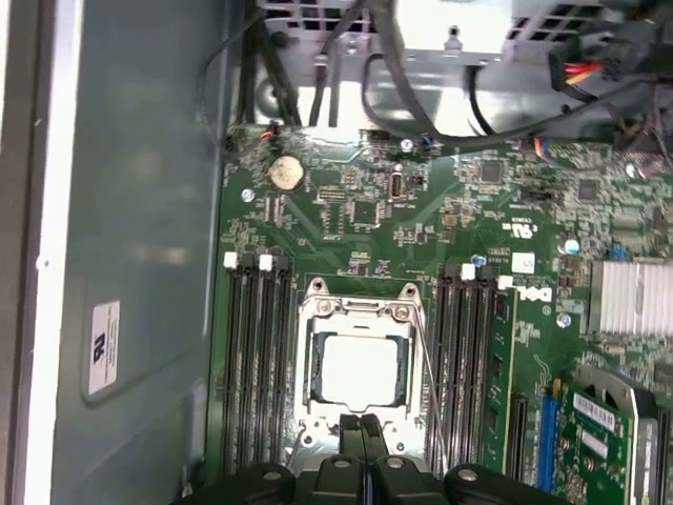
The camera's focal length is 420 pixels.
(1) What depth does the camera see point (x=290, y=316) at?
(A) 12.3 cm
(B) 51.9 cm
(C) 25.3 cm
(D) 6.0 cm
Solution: (C)
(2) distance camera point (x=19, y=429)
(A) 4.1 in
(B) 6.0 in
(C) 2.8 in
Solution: (A)
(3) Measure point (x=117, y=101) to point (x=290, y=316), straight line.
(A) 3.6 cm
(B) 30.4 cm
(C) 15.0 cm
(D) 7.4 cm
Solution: (C)
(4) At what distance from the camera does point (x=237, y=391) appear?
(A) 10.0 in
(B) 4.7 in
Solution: (A)
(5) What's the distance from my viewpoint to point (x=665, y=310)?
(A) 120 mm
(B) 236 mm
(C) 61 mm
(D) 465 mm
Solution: (B)
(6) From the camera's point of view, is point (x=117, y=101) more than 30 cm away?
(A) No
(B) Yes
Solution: (A)
